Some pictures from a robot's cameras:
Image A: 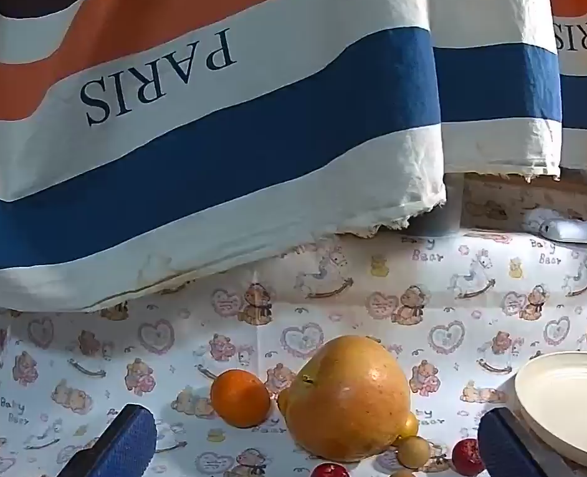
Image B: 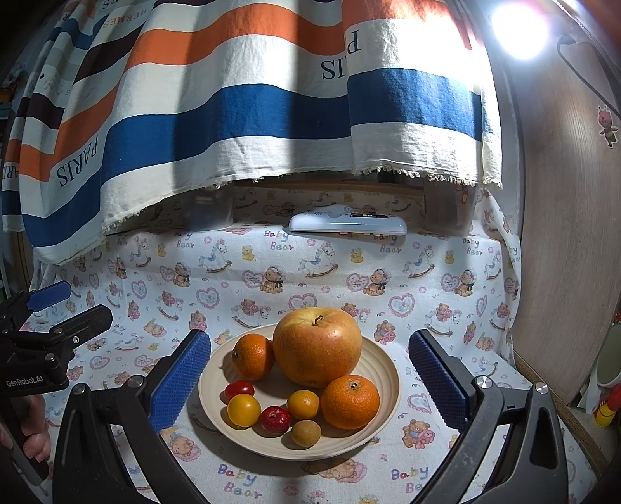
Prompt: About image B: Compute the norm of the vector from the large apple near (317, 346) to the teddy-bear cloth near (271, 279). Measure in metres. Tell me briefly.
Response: Approximately 0.131 m.

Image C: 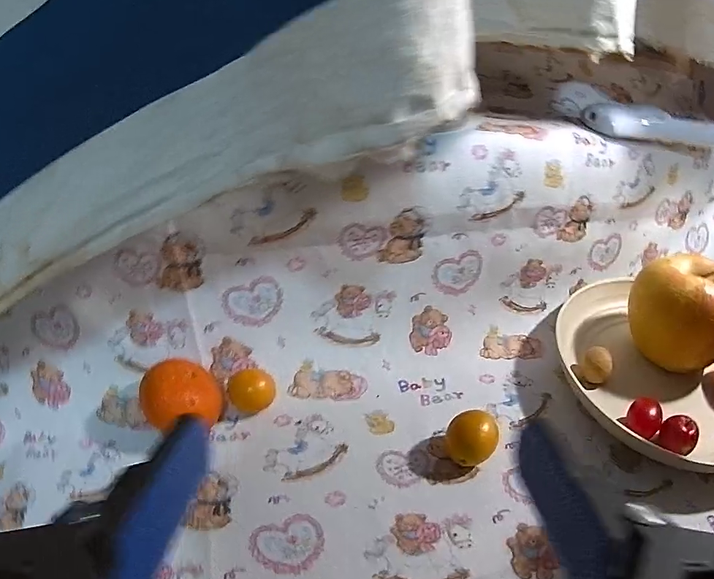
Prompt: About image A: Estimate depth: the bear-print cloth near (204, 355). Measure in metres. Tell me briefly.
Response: 0.324 m or so.

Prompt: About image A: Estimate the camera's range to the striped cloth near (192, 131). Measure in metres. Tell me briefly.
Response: Roughly 0.258 m from the viewpoint.

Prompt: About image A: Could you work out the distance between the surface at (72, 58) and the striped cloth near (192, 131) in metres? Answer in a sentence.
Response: They're about 0.121 m apart.

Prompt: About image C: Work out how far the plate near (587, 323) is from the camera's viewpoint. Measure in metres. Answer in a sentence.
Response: The plate near (587, 323) sits about 0.310 m away.

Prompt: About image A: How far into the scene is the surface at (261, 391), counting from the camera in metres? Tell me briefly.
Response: About 0.289 m from the camera.

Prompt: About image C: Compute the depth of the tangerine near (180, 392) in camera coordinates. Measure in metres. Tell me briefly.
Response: Maybe 0.231 m.

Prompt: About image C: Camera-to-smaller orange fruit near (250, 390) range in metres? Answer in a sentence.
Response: It's roughly 0.257 m from the lens.

